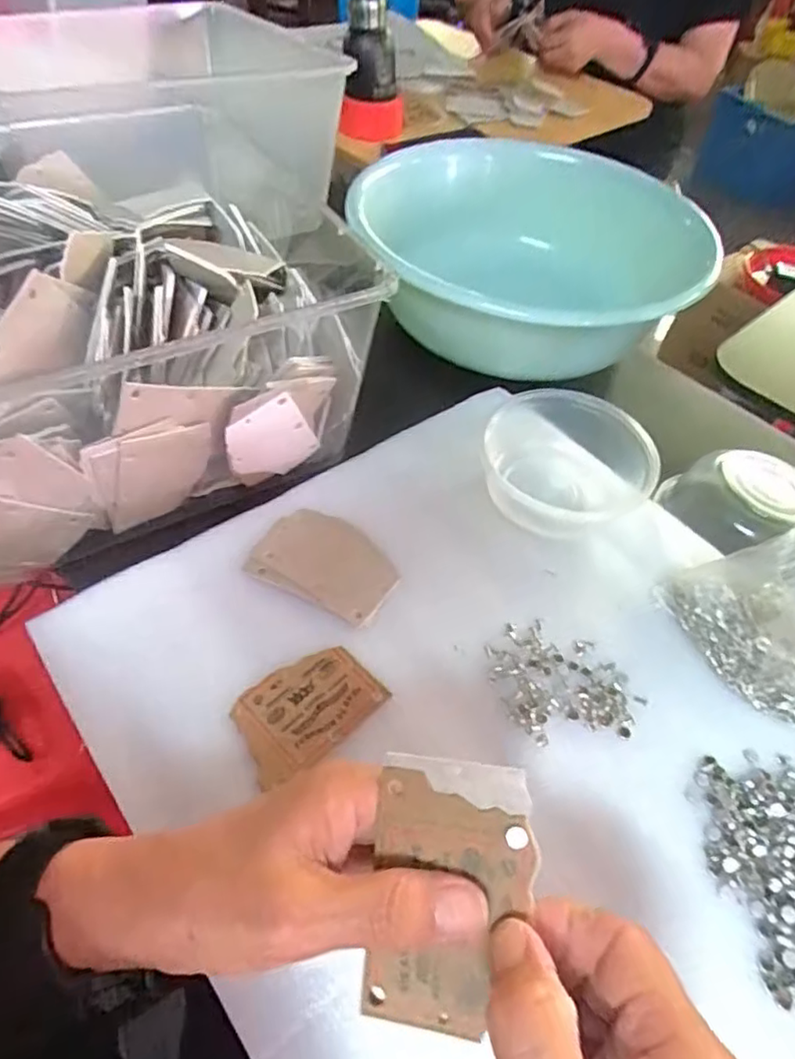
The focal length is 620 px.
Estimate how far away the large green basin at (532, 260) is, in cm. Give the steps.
Edges: (352, 232), (718, 232)
True span ≈ 31.6 cm
Span in the image = 718 − 352 = 366 px
Distance = focal length × true span / span in the image = 620 × 31.6 / 366 = 53.5 cm
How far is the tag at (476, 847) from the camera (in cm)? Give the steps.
Edges: (468, 761), (430, 1031)
True span ≈ 9.4 cm
Span in the image = √((468 − 430)² + (1031 − 761)²) = 273 px
Distance = focal length × true span / span in the image = 620 × 9.4 / 273 = 21.3 cm
